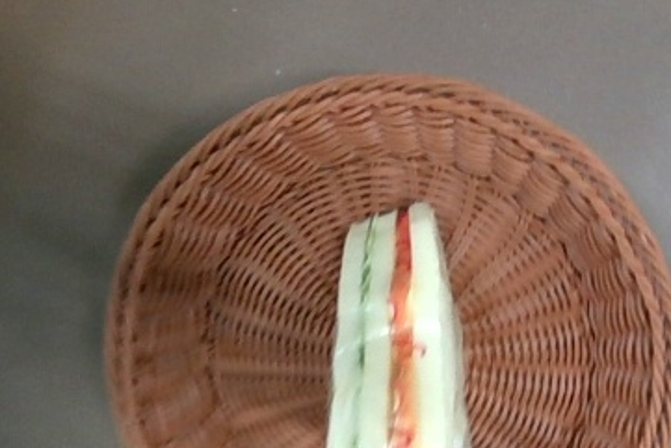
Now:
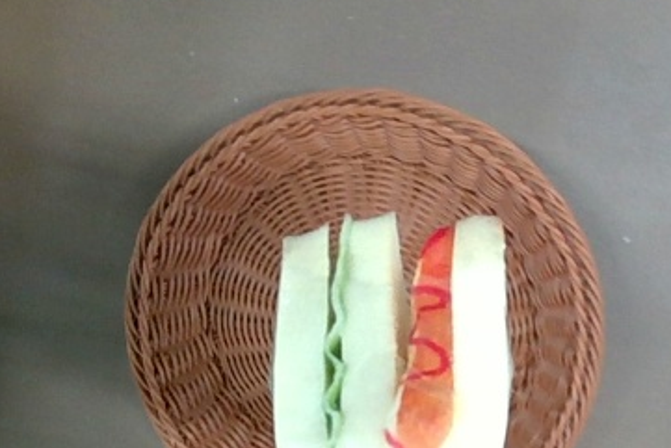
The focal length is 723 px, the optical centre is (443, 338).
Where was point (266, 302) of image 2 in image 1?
[279, 314]
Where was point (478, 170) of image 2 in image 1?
[558, 194]
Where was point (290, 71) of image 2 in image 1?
[347, 48]
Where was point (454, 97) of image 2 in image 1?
[535, 106]
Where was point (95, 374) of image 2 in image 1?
[62, 370]
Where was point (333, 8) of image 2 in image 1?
out of view
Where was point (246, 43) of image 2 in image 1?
[300, 8]
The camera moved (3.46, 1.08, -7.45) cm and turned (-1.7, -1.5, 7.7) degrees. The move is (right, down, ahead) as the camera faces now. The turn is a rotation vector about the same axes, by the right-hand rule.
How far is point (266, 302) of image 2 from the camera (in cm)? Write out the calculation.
Match in image 1: (279, 314)
Lens distortion: small
Without the rotation = (279, 314) rotated by (1.7, 1.5, -7.7) degrees = (295, 314)
Parallax in x = 295 − 266 = 29 px
Pixels from centre = 295 − 443 = -148 px
Depth = (focal length × move right − pixels from centre × move ahead) / parallax = (723 × 3.46 − (-148) × (-7.45)) / 29 = (2501.58 − 1102.6) / 29 = 1398.98 / 29 = 48.2 cm
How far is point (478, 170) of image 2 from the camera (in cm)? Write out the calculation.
Match in image 1: (558, 194)
Lens distortion: small
Without the rotation = (558, 194) rotated by (1.7, 1.5, -7.7) degrees = (556, 155)
Parallax in x = 556 − 478 = 78 px
Pixels from centre = 556 − 443 = 113 px
Depth = (focal length × move right − pixels from centre × move ahead) / parallax = (723 × 3.46 − 113 × (-7.45)) / 78 = (2501.58 − (-841.85)) / 78 = 3343.43 / 78 = 42.9 cm
